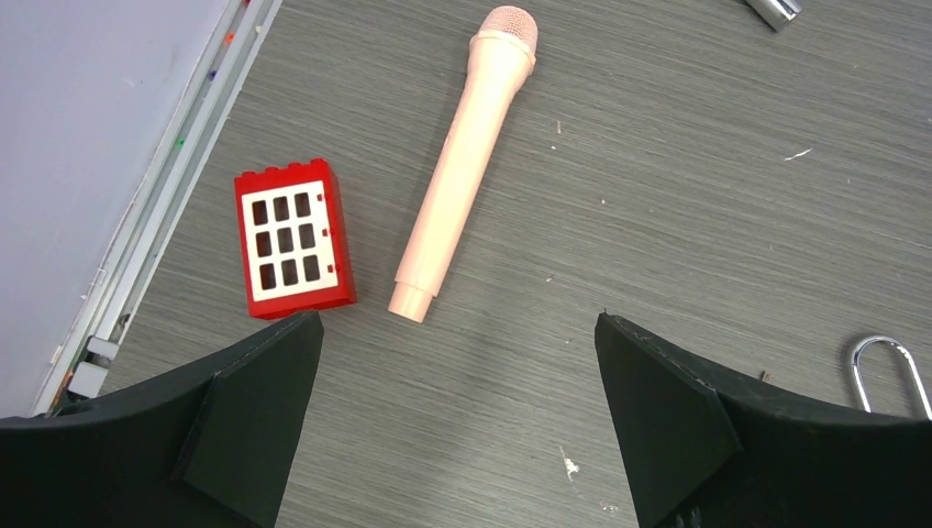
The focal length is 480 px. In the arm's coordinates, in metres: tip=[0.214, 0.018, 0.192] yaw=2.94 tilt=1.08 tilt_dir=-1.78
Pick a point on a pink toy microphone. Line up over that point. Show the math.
Pink toy microphone: pixel (502, 44)
Going straight down, the gripper lands at: (456, 348)
Error right in the picture ≈ 0.032 m
Error up in the picture ≈ 0.204 m
Picture right, in the arm's axes = (cos(yaw), sin(yaw)) = (cos(2.94), sin(2.94)) = (-0.980, 0.200)
Picture up, in the arm's axes = (-sin(yaw), cos(yaw)) = (-0.200, -0.980)
Move = error right × picture right + error up × picture up = 0.032 × (-0.980, 0.200) + 0.204 × (-0.200, -0.980) = (-0.072, -0.194) m
Goal = tip + move = (0.214, 0.018) + (-0.072, -0.194) = (0.142, -0.176) m
Length of the move = √((-0.072)² + (-0.194)²) = 0.207 m
Lined up before moving (within 0.02 m)? 0.207 ≥ 0.02, so no
